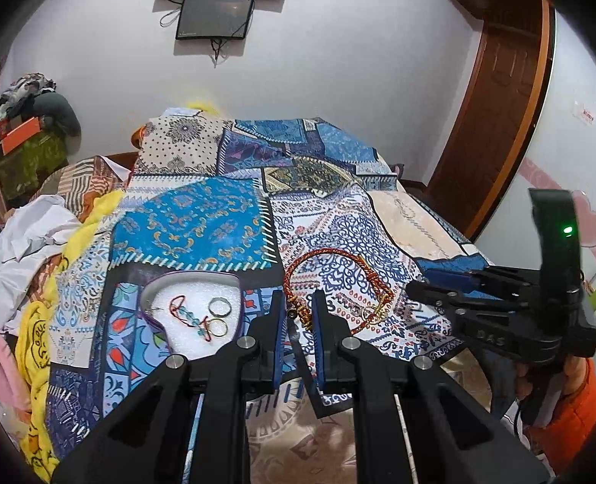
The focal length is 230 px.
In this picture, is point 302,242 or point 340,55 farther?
point 340,55

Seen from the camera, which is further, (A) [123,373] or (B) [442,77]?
(B) [442,77]

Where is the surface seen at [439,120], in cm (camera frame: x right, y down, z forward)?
(129.0, -110.2, 163.4)

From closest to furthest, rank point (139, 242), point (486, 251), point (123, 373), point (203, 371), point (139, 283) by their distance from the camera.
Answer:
1. point (203, 371)
2. point (123, 373)
3. point (139, 283)
4. point (139, 242)
5. point (486, 251)

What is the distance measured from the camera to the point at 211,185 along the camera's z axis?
1.291ft

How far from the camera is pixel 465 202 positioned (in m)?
1.53

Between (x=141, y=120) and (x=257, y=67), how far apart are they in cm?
78.1

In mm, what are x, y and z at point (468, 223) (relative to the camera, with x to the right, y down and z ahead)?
(1354, -143, 1500)

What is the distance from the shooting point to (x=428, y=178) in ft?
6.67

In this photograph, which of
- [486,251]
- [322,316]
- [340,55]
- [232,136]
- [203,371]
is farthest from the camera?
[340,55]

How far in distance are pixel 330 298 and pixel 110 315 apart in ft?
0.72

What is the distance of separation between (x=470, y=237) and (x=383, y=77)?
4.025ft

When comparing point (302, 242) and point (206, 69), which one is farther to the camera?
point (206, 69)

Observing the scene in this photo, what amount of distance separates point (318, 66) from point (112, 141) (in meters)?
1.41

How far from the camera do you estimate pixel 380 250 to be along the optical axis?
0.27 meters

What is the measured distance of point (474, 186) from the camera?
56.49 inches

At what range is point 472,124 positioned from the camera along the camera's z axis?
1.37 metres

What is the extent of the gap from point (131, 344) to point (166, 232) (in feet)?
0.49

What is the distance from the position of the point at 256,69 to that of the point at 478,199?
1.81 metres

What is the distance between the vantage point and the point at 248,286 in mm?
248

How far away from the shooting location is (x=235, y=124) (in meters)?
0.65

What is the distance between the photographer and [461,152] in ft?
5.05

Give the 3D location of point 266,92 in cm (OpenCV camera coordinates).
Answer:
(-19.5, -91.4, 121.6)
